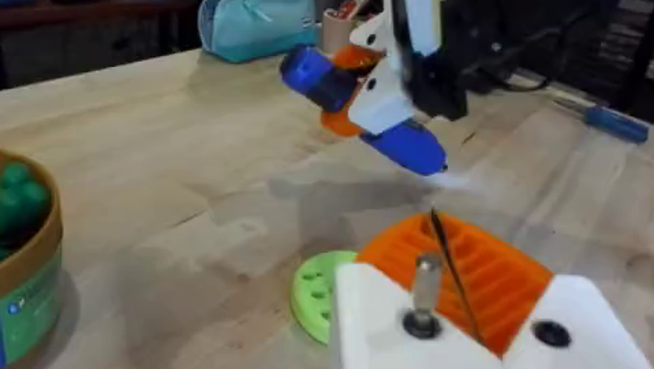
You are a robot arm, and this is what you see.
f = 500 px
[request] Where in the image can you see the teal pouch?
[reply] (258, 19)
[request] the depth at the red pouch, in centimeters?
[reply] Can't see any red pouch.
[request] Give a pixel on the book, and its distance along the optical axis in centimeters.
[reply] Not visible.
